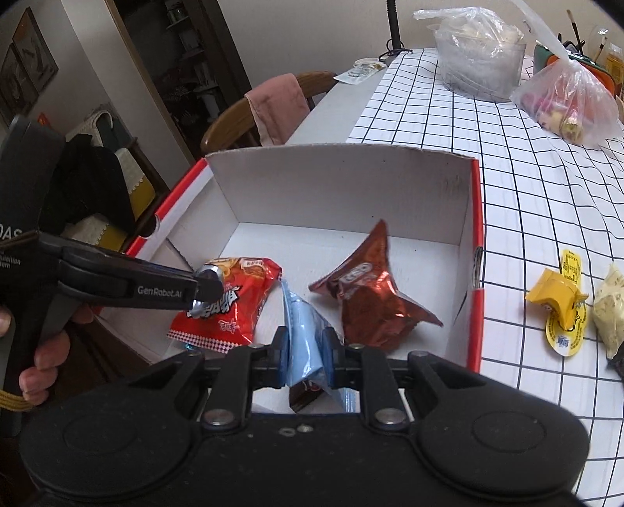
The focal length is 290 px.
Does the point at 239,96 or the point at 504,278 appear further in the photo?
the point at 239,96

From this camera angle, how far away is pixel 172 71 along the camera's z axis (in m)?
2.504

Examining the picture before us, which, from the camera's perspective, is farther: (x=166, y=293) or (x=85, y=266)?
(x=166, y=293)

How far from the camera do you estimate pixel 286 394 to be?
0.229 meters

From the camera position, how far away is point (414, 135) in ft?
1.344

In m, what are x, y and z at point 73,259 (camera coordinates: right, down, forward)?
(-0.101, -0.003, 0.096)

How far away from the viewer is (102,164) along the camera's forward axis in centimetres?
122.9

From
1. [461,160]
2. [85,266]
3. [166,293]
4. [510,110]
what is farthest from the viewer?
[510,110]

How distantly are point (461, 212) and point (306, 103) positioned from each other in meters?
0.624

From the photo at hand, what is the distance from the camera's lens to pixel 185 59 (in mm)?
2368

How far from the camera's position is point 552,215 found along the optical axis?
0.840ft

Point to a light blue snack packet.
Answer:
[302,332]

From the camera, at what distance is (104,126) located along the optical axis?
129.9 centimetres

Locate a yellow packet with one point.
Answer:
[558,296]

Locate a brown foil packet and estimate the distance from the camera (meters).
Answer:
(366, 300), 0.200 meters

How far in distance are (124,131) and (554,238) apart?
203.6 centimetres

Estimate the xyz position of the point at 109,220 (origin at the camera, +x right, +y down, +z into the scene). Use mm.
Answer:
(-1119, -254, 1354)

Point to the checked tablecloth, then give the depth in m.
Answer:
[546,187], 0.282 m

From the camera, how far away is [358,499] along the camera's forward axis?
3.5 cm

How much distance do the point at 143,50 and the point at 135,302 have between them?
133.30 inches

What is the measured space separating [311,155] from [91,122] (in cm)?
179.4
